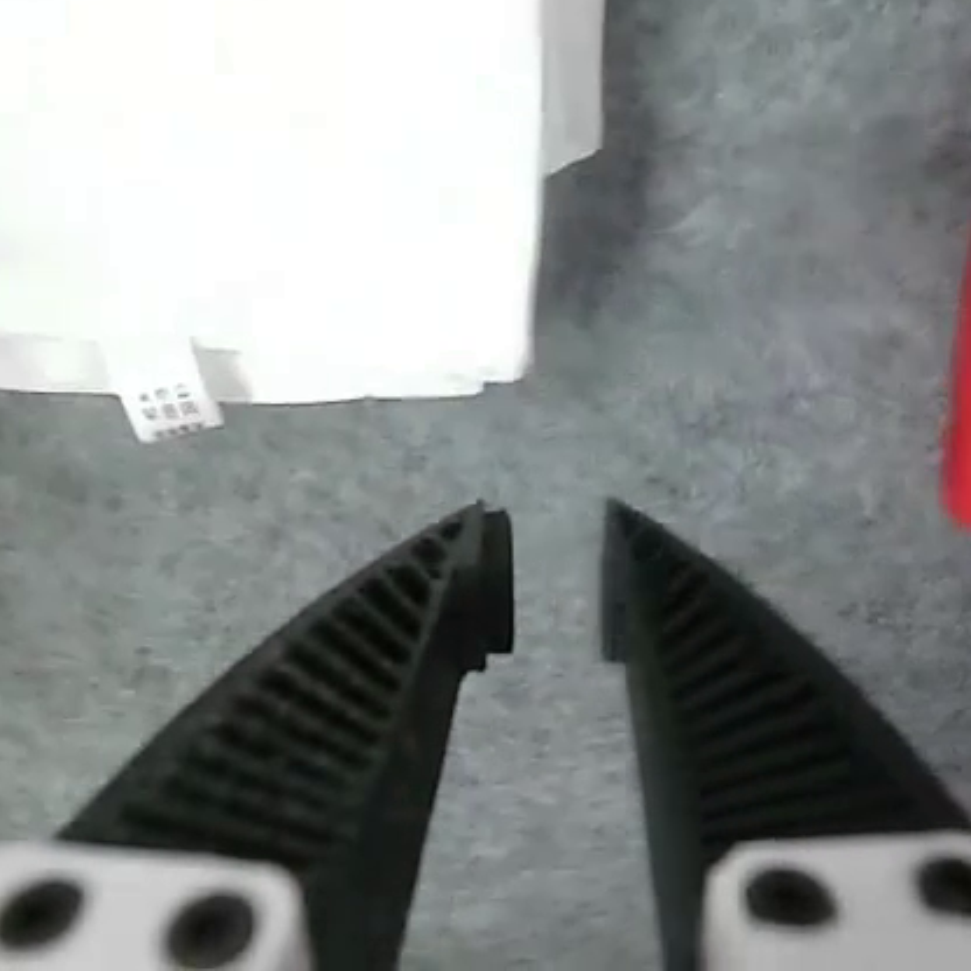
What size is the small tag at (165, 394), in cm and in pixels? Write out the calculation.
Physical span ≈ 1.8 cm
Edge pixels: (143, 343), (184, 435)
Apparent span = √((184 - 143)² + (435 - 343)²) = 101 px
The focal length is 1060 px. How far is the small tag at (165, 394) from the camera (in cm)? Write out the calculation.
Distance = focal length × physical span / apparent span = 1060 × 1.8 / 101 = 18.9 cm
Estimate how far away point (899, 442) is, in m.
0.195
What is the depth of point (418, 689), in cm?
10.4
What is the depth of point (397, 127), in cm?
16.7
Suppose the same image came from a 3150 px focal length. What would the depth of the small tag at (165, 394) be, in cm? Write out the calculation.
Distance = focal length × physical span / apparent span = 3150 × 1.8 / 101 = 56.1 cm
